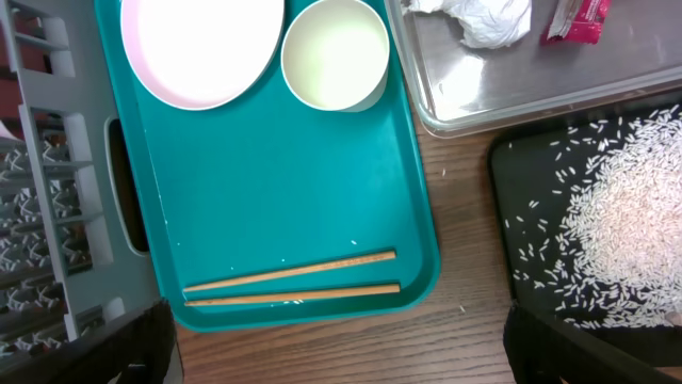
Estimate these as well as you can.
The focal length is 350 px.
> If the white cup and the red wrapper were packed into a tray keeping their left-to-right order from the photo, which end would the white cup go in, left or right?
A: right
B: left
B
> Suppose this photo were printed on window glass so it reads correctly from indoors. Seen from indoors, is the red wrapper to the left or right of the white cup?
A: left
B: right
B
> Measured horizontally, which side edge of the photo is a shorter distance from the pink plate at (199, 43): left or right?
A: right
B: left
B
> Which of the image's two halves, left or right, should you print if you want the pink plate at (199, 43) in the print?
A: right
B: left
B
